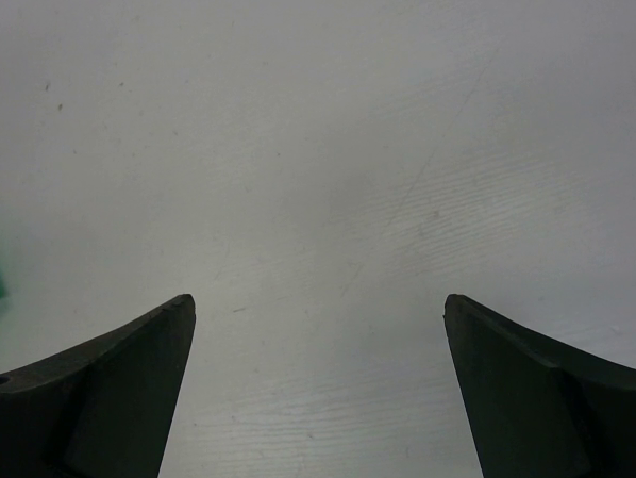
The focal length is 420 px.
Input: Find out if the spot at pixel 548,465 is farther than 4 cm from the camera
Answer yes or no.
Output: Yes.
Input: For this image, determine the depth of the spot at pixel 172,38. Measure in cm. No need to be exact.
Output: Roughly 33 cm.
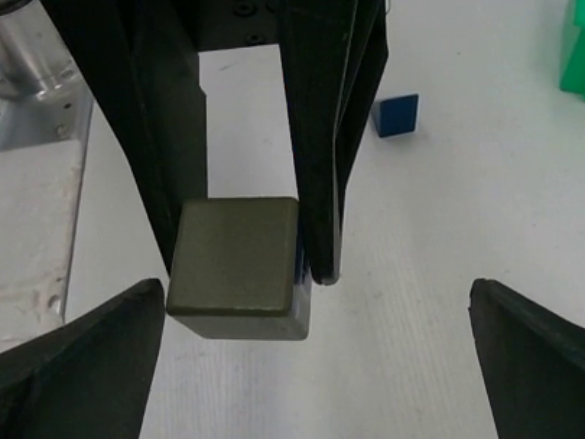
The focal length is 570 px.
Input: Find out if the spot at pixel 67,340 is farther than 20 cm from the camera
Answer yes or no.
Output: No.
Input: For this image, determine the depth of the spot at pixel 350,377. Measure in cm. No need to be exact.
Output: Roughly 34 cm.
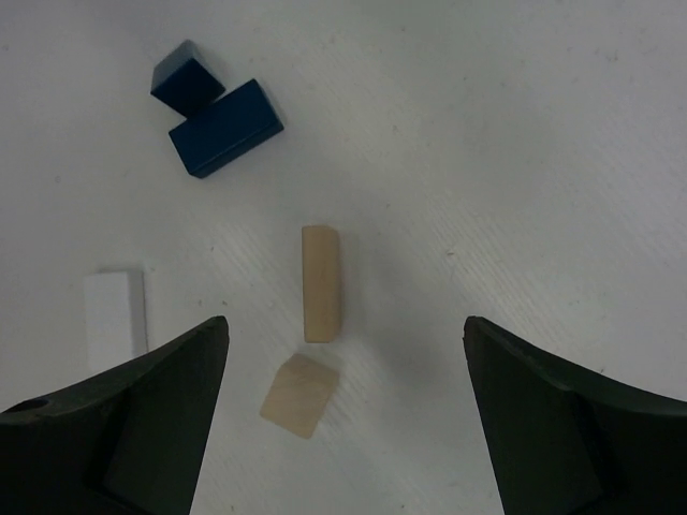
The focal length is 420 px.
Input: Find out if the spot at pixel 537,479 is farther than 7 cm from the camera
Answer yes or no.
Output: Yes.
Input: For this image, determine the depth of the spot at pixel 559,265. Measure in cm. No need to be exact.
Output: Roughly 22 cm.
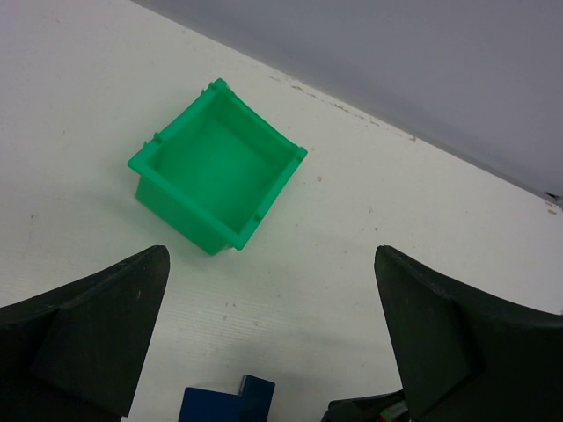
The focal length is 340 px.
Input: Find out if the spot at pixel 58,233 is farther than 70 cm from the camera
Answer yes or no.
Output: No.
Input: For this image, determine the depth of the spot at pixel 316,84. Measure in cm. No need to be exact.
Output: Roughly 56 cm.
